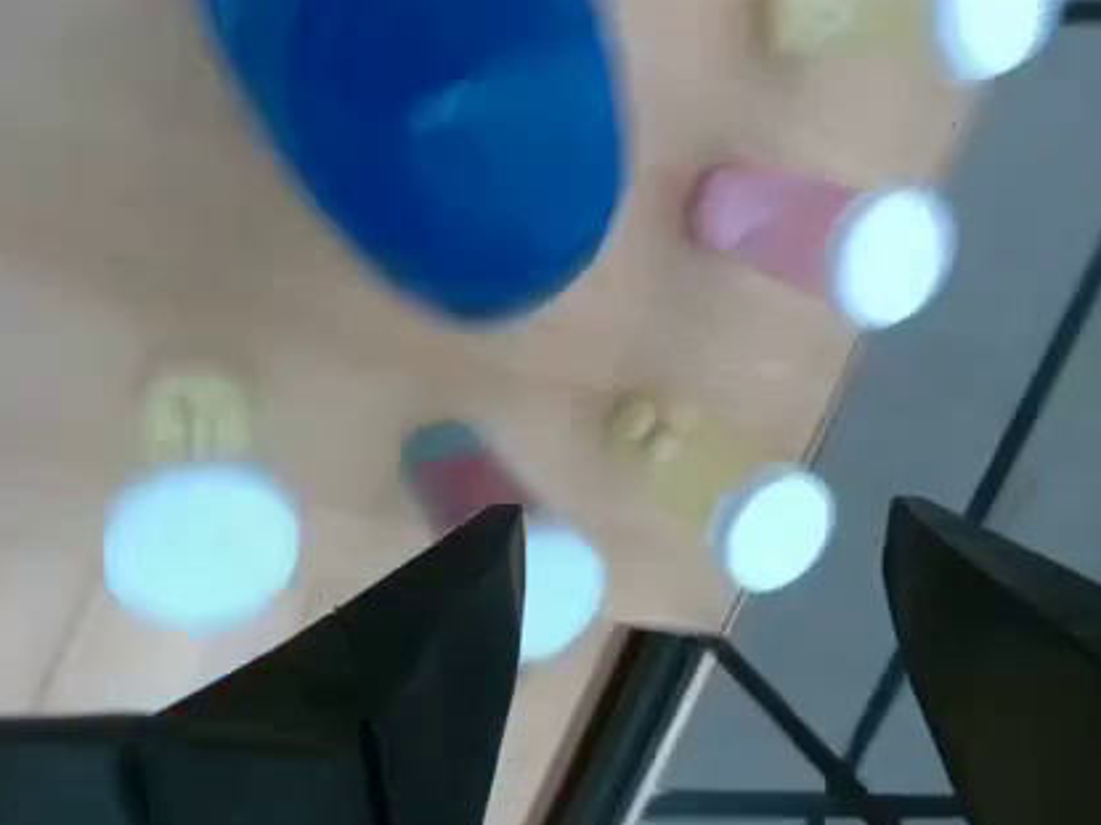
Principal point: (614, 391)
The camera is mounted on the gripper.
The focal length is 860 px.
Locate the pink bottle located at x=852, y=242 in 3D relative to the camera. Output x, y, z in centimeters, where the axes are x right, y down, z forward. Answer: 4.1, -2.7, 15.8
